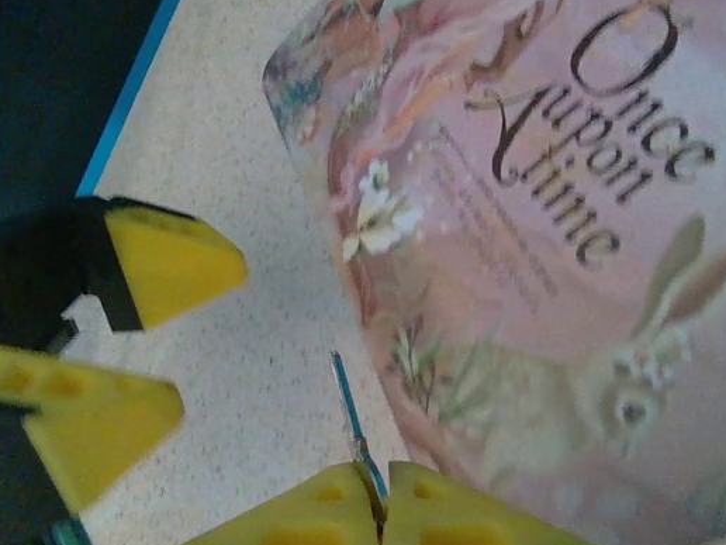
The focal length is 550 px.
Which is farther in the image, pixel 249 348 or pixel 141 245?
pixel 249 348

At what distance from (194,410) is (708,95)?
0.336m

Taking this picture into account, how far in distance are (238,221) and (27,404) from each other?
269 millimetres

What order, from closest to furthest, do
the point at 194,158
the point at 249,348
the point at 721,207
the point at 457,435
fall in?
the point at 721,207
the point at 457,435
the point at 249,348
the point at 194,158

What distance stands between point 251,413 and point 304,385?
4.7cm

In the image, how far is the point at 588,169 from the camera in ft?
0.473

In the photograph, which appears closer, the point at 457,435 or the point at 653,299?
the point at 653,299

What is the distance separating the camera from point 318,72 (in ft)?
0.769

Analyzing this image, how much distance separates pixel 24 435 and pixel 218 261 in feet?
0.383

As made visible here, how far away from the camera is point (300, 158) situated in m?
0.225

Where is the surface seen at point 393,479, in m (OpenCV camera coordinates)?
(0.005, 0.032, 0.083)

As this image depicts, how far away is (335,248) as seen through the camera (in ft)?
0.646

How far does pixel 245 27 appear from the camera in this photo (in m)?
0.483

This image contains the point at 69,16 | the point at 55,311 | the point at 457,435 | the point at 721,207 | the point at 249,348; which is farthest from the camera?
the point at 69,16

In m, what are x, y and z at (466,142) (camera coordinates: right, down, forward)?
(0.033, -0.041, 0.174)

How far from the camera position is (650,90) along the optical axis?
0.457ft

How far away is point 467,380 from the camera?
148 millimetres

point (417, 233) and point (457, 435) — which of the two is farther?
point (417, 233)

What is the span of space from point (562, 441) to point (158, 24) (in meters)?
0.682

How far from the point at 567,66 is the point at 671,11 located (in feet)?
0.091

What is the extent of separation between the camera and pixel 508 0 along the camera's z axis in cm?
17.8

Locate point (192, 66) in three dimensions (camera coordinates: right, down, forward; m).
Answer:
(-0.163, -0.195, 0.532)

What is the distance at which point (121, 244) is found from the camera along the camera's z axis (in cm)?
24.0
